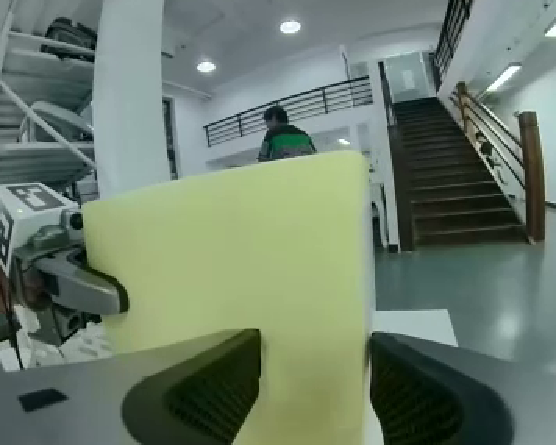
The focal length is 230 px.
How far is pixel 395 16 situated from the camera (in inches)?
171.37

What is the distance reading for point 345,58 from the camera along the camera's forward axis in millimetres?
5394

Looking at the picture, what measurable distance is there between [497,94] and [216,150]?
8071 millimetres

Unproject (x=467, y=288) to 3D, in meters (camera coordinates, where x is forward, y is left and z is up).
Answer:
(1.280, -1.285, -0.467)

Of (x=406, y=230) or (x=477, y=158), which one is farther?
(x=477, y=158)

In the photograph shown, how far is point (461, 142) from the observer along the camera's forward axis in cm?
301.0

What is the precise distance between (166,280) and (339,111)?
665.2 cm

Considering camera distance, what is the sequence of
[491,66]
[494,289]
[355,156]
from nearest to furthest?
[355,156] → [494,289] → [491,66]

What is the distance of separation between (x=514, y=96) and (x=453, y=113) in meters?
1.267

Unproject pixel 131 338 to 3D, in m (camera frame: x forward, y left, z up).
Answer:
(0.157, 0.111, -0.085)

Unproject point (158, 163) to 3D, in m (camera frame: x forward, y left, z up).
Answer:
(1.009, 0.538, 0.260)

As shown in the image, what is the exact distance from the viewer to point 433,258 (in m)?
1.842

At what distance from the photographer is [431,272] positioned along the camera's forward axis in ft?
5.342

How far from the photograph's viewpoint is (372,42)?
500.3 centimetres

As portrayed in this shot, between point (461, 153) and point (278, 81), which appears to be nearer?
point (461, 153)

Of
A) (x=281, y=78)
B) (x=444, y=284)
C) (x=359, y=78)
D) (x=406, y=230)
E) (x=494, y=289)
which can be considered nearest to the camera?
(x=494, y=289)

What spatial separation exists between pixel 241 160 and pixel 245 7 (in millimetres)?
4435

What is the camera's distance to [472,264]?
153.3cm

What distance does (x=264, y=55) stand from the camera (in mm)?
6234

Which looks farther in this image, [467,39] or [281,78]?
[281,78]

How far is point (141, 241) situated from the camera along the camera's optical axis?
143 millimetres

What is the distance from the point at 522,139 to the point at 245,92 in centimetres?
720.8

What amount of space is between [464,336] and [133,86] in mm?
1980
